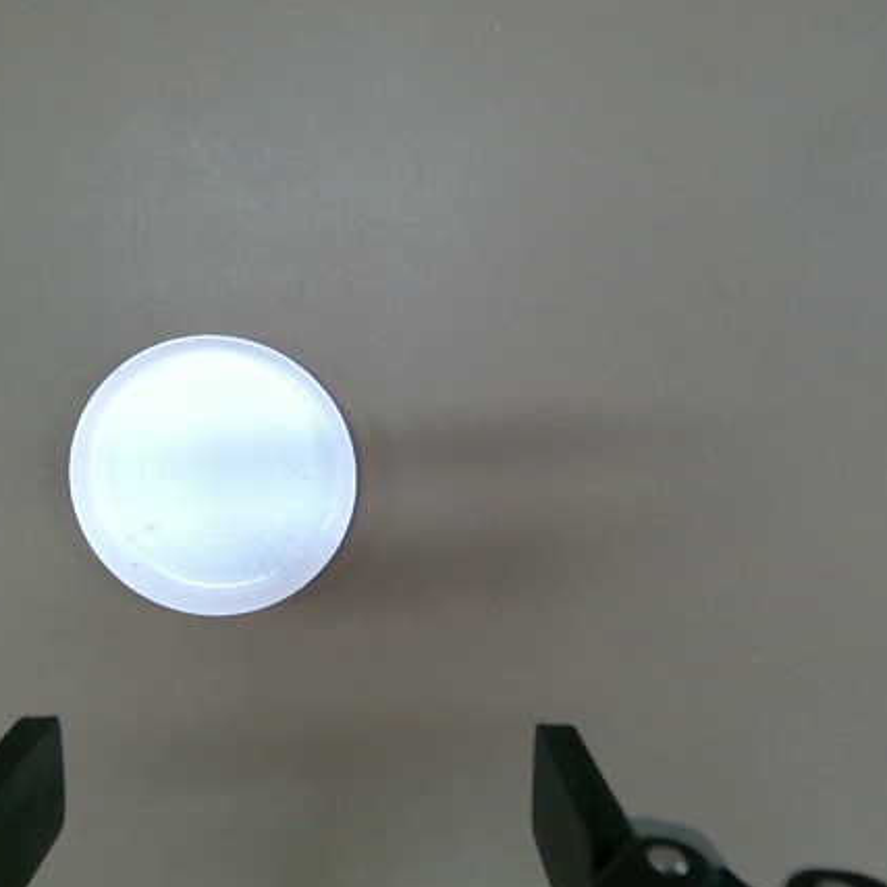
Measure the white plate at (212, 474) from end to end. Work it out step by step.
True size ~ 18.5 cm
Edge pixels: (111, 374), (314, 577)
Size in pixels = sqrt((314 - 111)**2 + (577 - 374)**2) = 287 px
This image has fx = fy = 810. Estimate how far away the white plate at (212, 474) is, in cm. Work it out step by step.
Depth = focal length * true size / size in pixels = 810 * 18.5 / 287 = 52.2 cm
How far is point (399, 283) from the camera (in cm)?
51.6
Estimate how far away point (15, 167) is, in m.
0.501
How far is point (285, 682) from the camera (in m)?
0.562
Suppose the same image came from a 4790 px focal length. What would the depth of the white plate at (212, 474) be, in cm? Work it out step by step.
Depth = focal length * true size / size in pixels = 4790 * 18.5 / 287 = 308.8 cm
